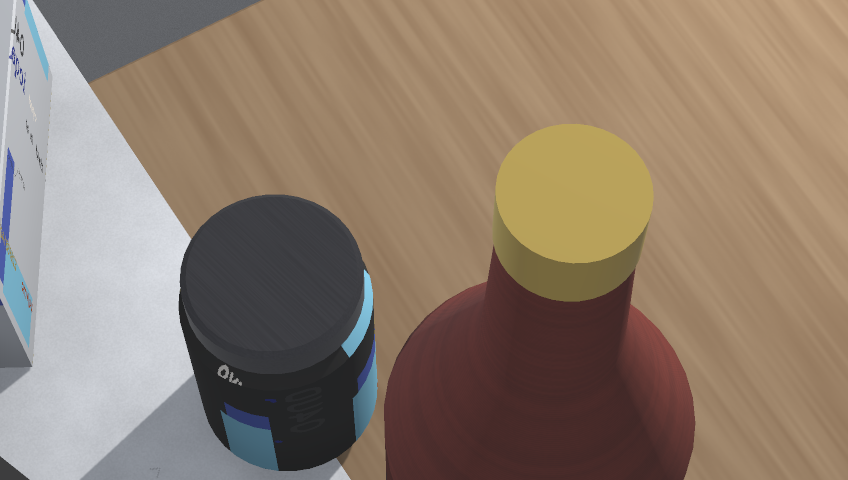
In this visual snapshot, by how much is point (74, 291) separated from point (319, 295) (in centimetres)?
14.5

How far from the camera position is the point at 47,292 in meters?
0.68

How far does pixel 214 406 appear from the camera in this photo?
24.16 inches

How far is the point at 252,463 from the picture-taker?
64.3cm

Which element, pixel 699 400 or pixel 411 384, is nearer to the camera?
pixel 411 384

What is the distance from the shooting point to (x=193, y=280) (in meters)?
0.57

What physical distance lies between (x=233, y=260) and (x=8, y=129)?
109 millimetres

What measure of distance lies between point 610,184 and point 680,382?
0.11 m

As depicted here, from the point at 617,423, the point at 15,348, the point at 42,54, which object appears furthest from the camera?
the point at 42,54

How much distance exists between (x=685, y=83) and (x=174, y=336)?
0.22m

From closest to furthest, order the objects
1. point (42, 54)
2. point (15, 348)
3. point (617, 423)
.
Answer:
point (617, 423) < point (15, 348) < point (42, 54)

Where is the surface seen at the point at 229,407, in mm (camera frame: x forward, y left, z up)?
(602, 62, -53)

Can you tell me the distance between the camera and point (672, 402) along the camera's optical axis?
0.44 meters

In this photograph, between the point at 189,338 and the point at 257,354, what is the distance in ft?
0.10

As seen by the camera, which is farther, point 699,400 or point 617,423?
point 699,400

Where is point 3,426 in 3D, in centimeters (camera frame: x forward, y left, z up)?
(65.6, 14.6, -6.5)

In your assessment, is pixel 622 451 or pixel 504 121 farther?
pixel 504 121

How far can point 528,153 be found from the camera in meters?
0.36

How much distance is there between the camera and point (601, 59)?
2.385ft

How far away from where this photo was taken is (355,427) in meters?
0.64

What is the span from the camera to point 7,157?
0.63 meters

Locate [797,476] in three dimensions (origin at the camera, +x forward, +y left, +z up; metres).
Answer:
(0.651, -0.129, -0.082)

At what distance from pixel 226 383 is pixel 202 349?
1.3 centimetres
